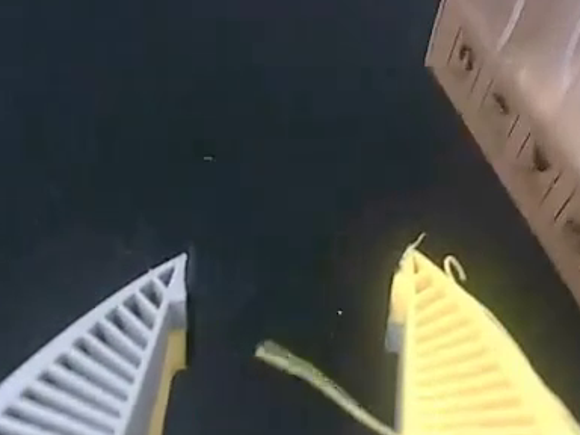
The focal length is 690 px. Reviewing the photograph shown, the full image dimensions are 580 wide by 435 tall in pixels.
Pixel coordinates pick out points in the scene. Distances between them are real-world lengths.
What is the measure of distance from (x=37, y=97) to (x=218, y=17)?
0.107m

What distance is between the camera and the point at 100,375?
0.100 m

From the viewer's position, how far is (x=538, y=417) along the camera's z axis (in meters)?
0.091

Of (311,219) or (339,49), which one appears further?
(339,49)

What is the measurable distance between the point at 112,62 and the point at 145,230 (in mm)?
108

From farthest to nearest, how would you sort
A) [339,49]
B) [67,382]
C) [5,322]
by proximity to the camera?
[339,49] > [5,322] > [67,382]

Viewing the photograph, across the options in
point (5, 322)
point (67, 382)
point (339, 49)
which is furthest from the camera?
point (339, 49)

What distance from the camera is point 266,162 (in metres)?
0.318

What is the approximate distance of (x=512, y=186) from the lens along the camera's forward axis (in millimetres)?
309

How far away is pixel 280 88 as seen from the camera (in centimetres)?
34.6

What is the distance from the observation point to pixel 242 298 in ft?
0.913

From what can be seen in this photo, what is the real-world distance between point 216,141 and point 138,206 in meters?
0.050

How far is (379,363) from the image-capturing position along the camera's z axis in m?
0.265

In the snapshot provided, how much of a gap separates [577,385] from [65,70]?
0.275 m

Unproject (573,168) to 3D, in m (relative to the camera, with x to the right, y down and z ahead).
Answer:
(0.108, -0.019, 0.265)

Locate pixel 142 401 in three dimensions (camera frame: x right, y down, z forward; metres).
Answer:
(-0.021, 0.026, 0.100)

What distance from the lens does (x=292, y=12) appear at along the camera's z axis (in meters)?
0.378

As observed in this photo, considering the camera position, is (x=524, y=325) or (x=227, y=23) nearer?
(x=524, y=325)

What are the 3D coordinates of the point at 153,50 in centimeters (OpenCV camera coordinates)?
(-7.3, -8.9, 35.8)

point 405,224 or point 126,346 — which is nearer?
point 126,346

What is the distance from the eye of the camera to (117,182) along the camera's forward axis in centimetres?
30.9

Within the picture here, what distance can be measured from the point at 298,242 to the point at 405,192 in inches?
2.21
